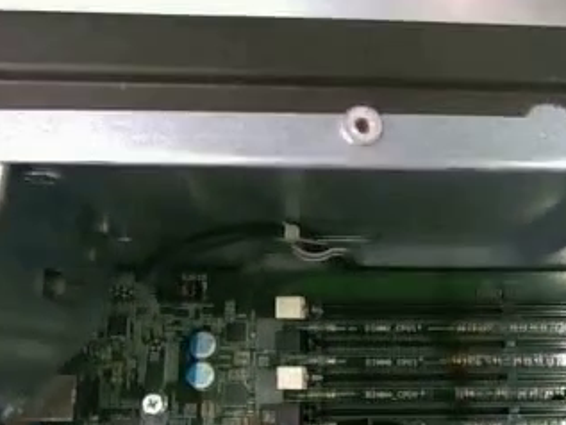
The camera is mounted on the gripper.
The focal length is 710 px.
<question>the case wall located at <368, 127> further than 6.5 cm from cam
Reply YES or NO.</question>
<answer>YES.</answer>
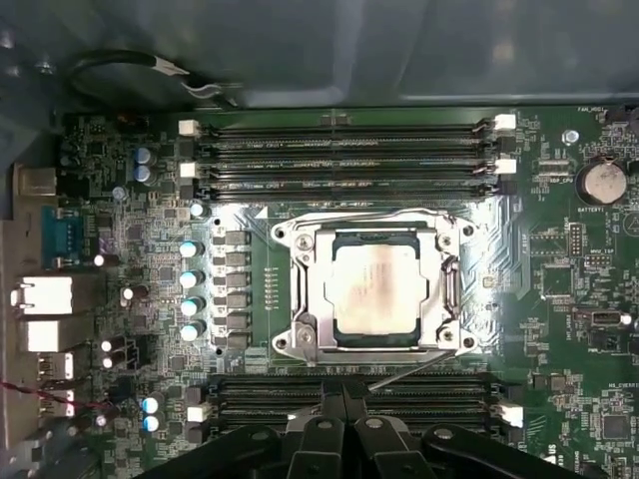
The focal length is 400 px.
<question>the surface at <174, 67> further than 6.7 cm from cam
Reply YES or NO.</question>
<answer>YES.</answer>
